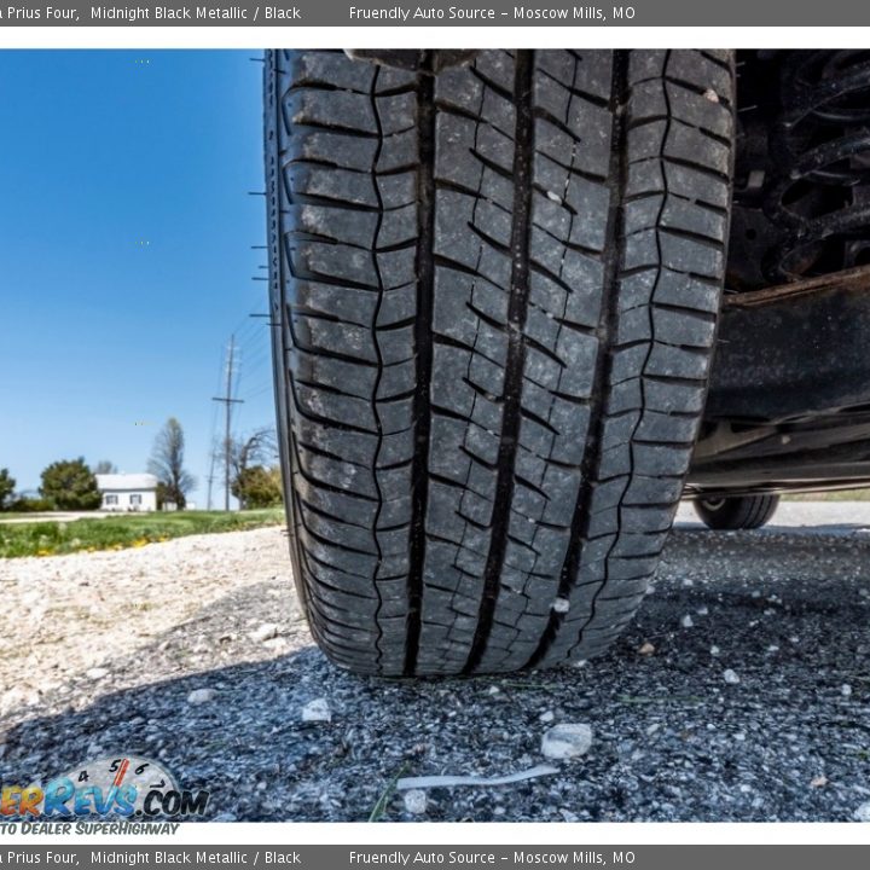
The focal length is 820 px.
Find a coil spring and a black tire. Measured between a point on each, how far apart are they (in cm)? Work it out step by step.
Coil spring: pixel (858, 150), depth ≈ 40.6 cm
Black tire: pixel (488, 341), depth ≈ 36.3 cm
Gap in the image plane ≈ 20.8 cm
Depth gap = 40.6 - 36.3 = 4.3 cm
Total distance = √(gap in the image plane² + depth gap²) = √(20.8² + 4.3²) = 21.2 cm
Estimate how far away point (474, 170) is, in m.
0.34
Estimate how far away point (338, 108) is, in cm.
33.2
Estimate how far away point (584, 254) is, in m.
0.36
